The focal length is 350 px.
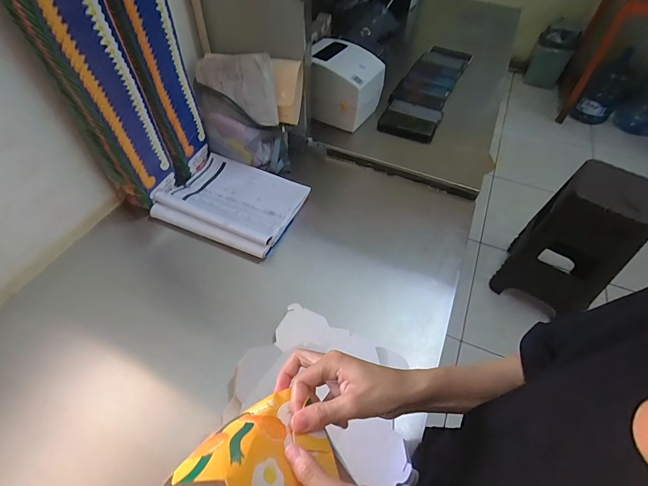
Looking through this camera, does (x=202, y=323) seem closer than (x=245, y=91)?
No

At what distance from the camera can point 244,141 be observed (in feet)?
2.869

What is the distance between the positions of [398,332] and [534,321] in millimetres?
1161

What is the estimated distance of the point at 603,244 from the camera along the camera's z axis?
119.4cm

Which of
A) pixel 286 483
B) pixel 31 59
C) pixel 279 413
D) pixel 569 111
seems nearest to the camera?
pixel 286 483

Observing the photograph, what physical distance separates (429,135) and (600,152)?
1861 mm

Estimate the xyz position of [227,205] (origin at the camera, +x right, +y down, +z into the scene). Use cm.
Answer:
(-23.3, -9.0, 84.3)

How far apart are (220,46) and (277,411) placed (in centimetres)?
99.2

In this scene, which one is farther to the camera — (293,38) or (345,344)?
(293,38)

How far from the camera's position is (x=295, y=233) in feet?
3.702

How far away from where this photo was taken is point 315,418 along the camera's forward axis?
0.303 metres

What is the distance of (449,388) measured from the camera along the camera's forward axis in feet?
1.122

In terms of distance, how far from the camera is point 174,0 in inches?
32.10

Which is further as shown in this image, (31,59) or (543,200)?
(543,200)

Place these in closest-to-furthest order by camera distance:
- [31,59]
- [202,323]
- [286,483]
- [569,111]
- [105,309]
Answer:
[286,483]
[31,59]
[105,309]
[202,323]
[569,111]

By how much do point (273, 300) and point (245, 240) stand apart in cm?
49.6

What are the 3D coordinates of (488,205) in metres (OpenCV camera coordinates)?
(0.922, -0.211, 1.957)

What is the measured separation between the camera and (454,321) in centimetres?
155.0

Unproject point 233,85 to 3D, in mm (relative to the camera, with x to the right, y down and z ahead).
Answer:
(-223, -388, 863)

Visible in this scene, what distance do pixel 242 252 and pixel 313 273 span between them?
0.434 meters

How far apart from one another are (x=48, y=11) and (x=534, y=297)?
175.1cm

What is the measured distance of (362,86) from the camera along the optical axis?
913 mm

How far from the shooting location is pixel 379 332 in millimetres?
638
